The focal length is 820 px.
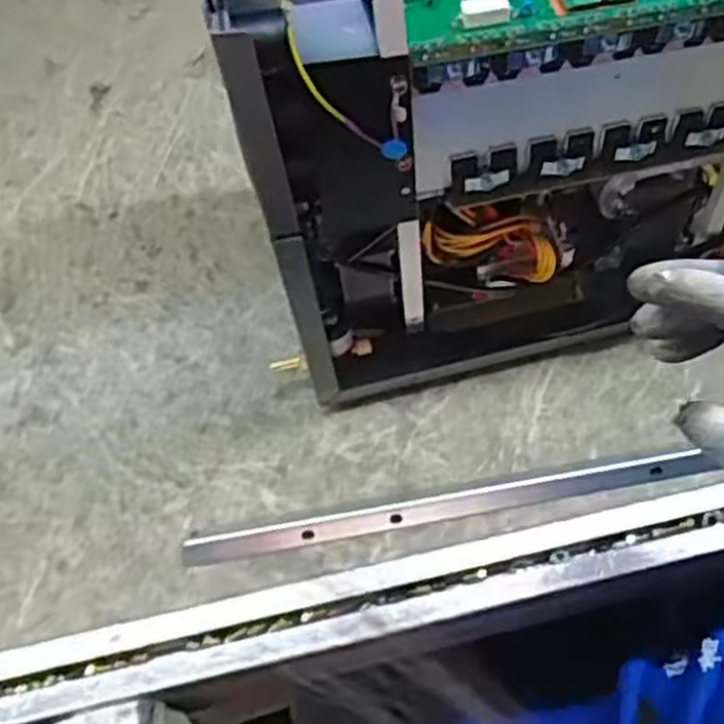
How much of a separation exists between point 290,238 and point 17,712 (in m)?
0.296

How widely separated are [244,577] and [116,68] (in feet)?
1.546

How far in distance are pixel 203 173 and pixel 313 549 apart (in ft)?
1.045

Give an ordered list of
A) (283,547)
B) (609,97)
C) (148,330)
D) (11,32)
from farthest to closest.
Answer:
(11,32), (148,330), (283,547), (609,97)

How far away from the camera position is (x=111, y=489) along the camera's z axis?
550mm

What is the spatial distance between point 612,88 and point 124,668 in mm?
415

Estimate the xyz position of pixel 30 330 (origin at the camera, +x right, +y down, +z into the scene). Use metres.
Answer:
(-0.224, -0.025, 0.611)

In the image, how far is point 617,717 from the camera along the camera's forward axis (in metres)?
0.560

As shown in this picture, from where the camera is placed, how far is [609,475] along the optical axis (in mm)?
512

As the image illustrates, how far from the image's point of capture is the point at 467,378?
0.561 meters

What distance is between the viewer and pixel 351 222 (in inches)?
18.28

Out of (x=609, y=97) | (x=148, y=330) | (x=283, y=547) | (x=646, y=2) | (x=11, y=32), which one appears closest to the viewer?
(x=646, y=2)

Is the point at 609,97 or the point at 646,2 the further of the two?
the point at 609,97

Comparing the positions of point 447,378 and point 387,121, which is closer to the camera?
point 387,121

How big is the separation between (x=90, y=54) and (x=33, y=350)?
12.05 inches

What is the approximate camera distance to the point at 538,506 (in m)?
0.511

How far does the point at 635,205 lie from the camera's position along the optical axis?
0.552 m

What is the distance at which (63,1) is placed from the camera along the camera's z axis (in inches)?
31.48

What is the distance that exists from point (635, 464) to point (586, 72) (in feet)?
0.814

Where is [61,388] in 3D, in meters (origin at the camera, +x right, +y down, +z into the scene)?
(-0.195, 0.013, 0.589)

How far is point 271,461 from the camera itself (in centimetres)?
54.8

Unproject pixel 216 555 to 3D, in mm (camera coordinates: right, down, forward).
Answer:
(-81, 111, 521)

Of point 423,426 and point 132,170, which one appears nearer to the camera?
point 423,426
